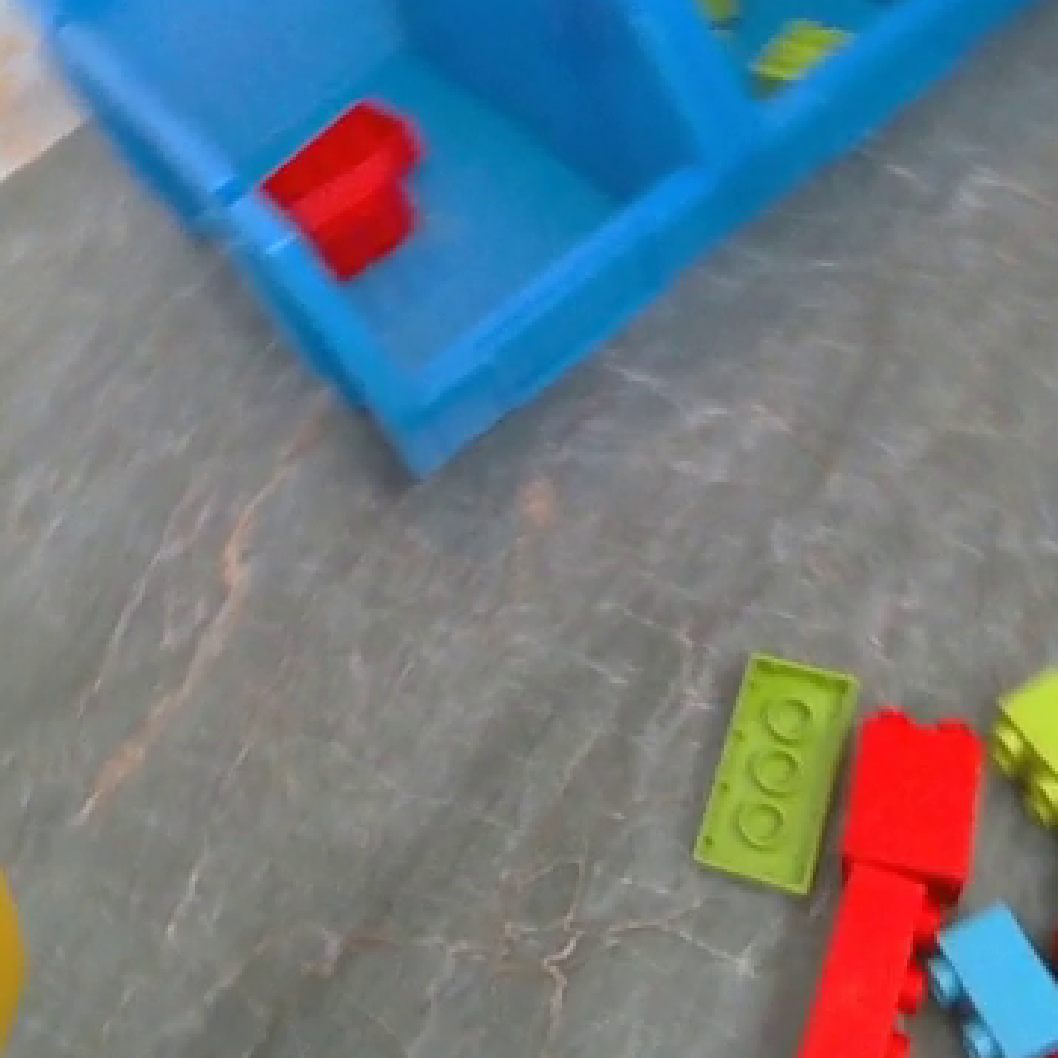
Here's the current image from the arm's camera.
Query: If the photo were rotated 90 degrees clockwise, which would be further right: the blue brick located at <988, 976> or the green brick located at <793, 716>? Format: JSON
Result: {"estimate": "the green brick"}
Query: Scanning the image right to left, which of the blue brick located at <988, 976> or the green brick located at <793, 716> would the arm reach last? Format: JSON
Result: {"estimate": "the green brick"}
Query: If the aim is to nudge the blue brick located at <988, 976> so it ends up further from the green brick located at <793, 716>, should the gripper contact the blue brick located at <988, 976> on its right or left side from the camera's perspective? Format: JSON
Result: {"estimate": "left"}
